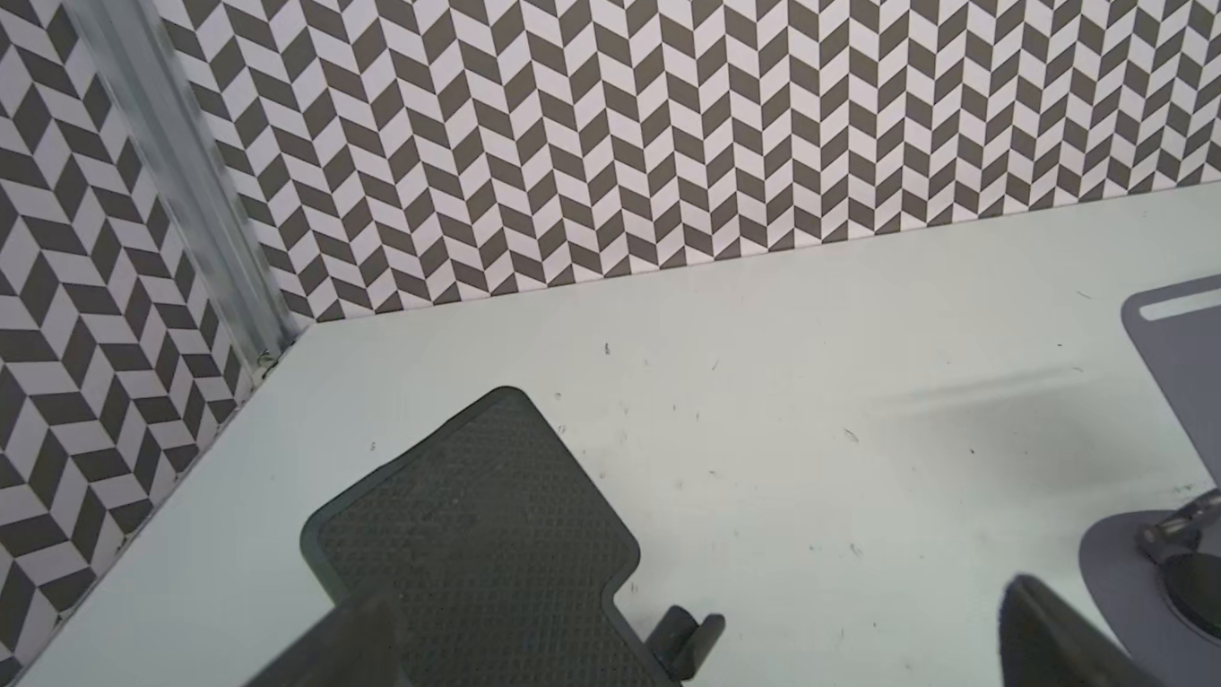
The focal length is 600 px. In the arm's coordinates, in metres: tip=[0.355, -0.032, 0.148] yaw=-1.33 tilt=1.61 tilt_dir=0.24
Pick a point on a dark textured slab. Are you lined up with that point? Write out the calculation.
Dark textured slab: at (478, 542)
Where the gripper would land if lowered vertically: below the image
Offset right in the image ≈ -0.064 m
Offset up in the image ≈ 0.062 m
Image right, in the arm's axes = (cos(yaw), sin(yaw)) = (cos(-1.33), sin(-1.33)) = (0.238, -0.971)
Image up, in the arm's axes = (-sin(yaw), cos(yaw)) = (0.971, 0.238)
Move = offset right · image right + offset up · image up = -0.064 · (0.238, -0.971) + 0.062 · (0.971, 0.238) = (0.045, 0.077) m
Goal = tip + move = (0.355, -0.032) + (0.045, 0.077) = (0.400, 0.045) m
Length of the move = √(0.045² + 0.077²) = 0.089 m
Lined up (within 0.02 m)? 0.089 ≥ 0.02, so no
